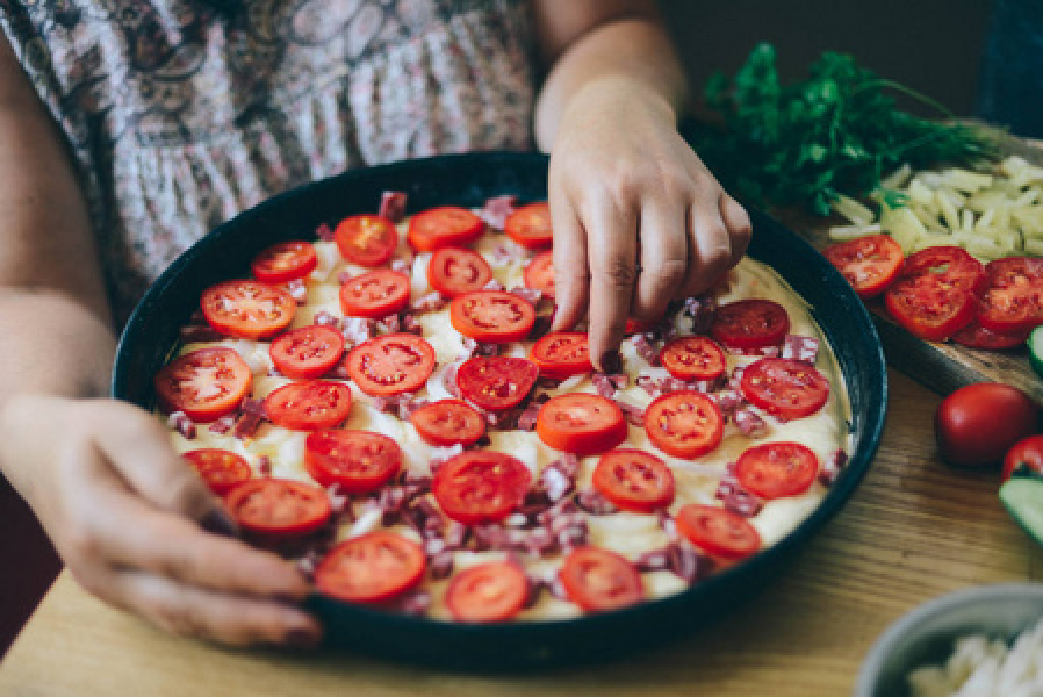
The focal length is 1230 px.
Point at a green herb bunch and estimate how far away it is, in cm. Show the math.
Position in the image: (821, 133)
Edge pixels: (698, 131), (993, 140)
Size in the image = sqrt((993 - 698)^2 + (140 - 131)^2) = 295 px
True size ≈ 16.2 cm
Depth = focal length * true size / size in the image = 1230 * 16.2 / 295 = 67.5 cm
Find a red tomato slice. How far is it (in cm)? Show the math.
Position in the image: (370, 568)
Edge pixels: (317, 579), (423, 556)
Size in the image = sqrt((423 - 317)^2 + (579 - 556)^2) = 108 px
True size ≈ 4.1 cm
Depth = focal length * true size / size in the image = 1230 * 4.1 / 108 = 46.7 cm
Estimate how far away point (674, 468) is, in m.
0.508
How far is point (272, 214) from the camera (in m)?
0.613
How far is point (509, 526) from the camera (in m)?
0.482
